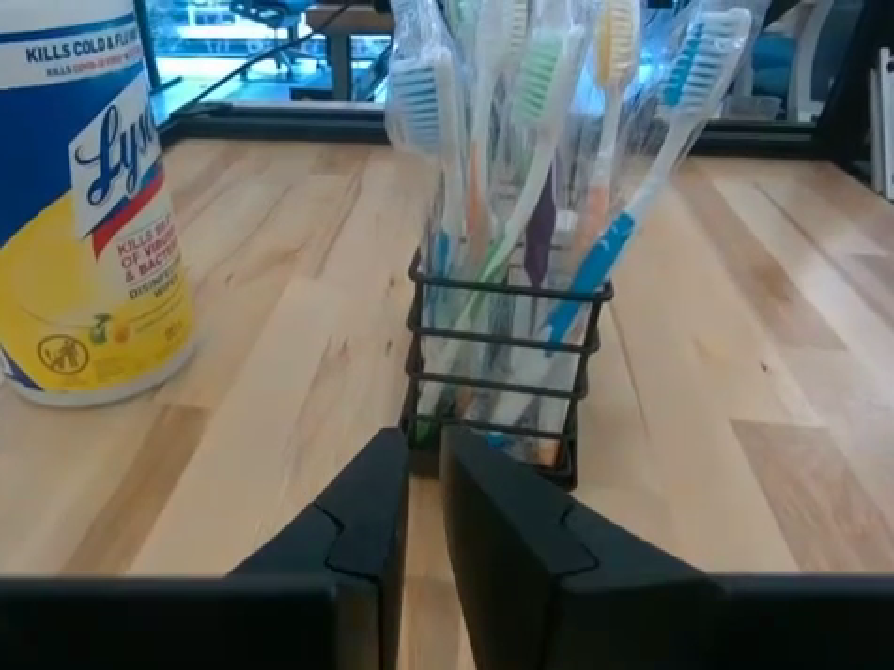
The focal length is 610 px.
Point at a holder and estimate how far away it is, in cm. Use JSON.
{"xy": [425, 458], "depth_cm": 28.3}
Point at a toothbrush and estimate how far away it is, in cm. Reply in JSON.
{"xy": [712, 49], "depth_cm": 16.7}
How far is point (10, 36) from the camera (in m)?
0.23
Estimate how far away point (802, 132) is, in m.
0.65
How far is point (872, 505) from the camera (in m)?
0.26
